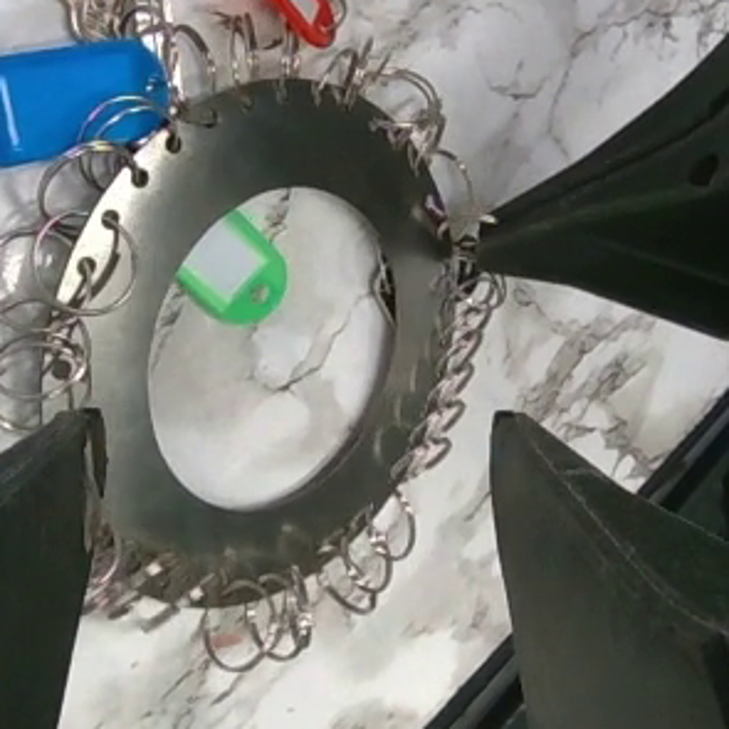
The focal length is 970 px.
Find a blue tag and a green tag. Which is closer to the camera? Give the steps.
Blue tag: at (18, 107), depth ≈ 19.5 cm
Green tag: at (238, 275), depth ≈ 24.4 cm
Depths: 19.5 < 24.4
Answer: blue tag
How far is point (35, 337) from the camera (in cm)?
21.0
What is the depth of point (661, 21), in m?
0.385
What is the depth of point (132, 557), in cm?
23.4
